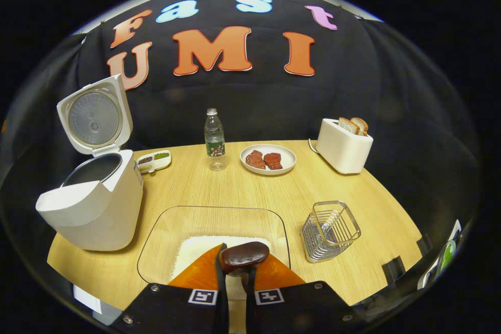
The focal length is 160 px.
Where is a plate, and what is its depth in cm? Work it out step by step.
Location: (288, 157)
Edge pixels: (240, 159), (295, 159)
Apparent span = 295 − 240 = 55 px
Real span ≈ 20.2 cm
Depth = focal length × real span ÷ apparent span = 160 × 20.2 ÷ 55 = 58.8 cm
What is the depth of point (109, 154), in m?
0.358
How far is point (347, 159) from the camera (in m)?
0.432
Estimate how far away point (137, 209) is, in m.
0.339
